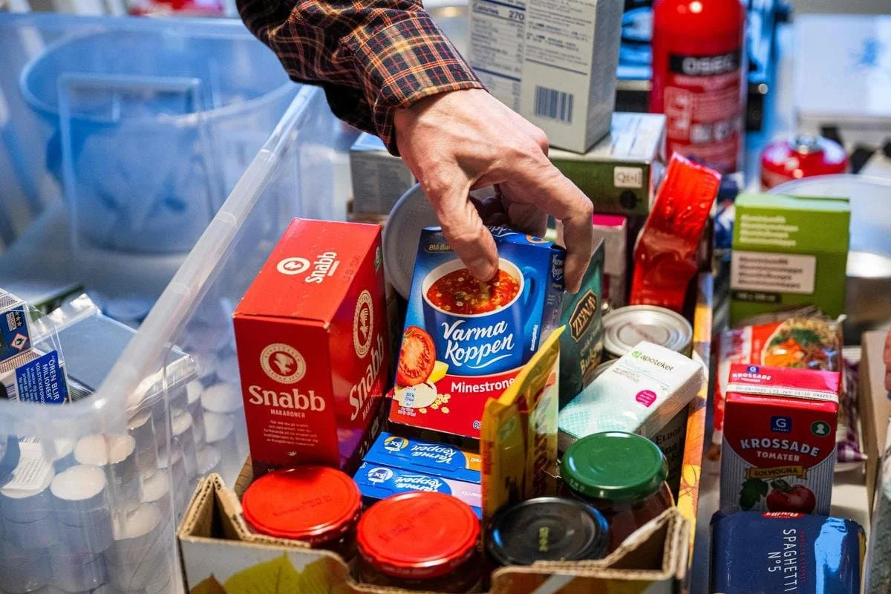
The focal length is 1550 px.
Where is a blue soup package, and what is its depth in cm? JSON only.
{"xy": [410, 482], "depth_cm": 101.8}
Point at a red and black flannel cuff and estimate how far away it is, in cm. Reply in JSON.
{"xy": [407, 70], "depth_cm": 109.0}
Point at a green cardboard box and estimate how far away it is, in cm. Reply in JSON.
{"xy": [788, 254], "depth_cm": 131.4}
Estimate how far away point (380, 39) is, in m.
1.111
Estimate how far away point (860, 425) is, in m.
1.277
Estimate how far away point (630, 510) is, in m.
0.994
